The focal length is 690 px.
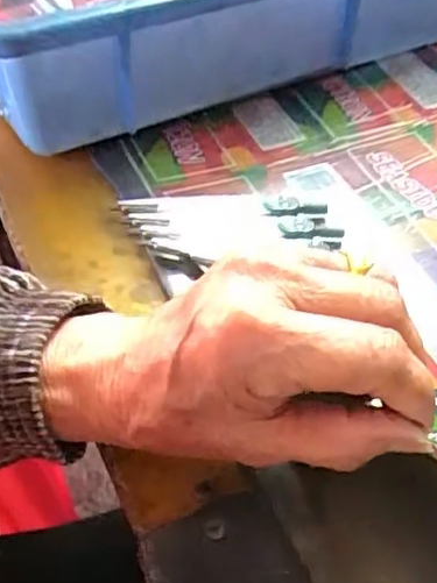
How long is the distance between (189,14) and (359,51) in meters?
0.14

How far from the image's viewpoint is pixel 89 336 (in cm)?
25.6

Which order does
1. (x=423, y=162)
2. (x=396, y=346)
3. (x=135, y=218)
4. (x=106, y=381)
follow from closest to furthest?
(x=396, y=346) < (x=106, y=381) < (x=135, y=218) < (x=423, y=162)

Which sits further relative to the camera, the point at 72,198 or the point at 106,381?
the point at 72,198

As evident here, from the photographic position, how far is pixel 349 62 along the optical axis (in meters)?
0.47

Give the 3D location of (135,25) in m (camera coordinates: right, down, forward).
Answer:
(-0.039, -0.126, 0.358)

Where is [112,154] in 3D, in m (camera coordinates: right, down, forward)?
(-0.059, -0.075, 0.408)

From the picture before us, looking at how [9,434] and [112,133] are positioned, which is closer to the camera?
[9,434]

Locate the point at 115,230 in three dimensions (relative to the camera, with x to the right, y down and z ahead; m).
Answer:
(-0.051, -0.029, 0.362)

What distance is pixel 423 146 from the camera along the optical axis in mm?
421

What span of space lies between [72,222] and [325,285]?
18.9 cm

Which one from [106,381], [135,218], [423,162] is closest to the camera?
[106,381]

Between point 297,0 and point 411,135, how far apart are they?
101 millimetres

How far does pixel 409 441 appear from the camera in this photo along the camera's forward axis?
0.21m

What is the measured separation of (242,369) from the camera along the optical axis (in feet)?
0.64

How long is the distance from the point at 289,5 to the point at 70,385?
26.1cm

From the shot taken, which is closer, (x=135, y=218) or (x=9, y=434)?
(x=9, y=434)

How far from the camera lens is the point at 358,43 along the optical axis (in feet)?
1.50

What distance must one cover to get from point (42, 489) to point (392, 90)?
1.861 ft

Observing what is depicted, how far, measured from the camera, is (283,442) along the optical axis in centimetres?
21.6

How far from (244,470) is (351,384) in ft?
0.26

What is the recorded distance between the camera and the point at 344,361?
19.4 cm

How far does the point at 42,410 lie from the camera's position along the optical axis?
0.808ft
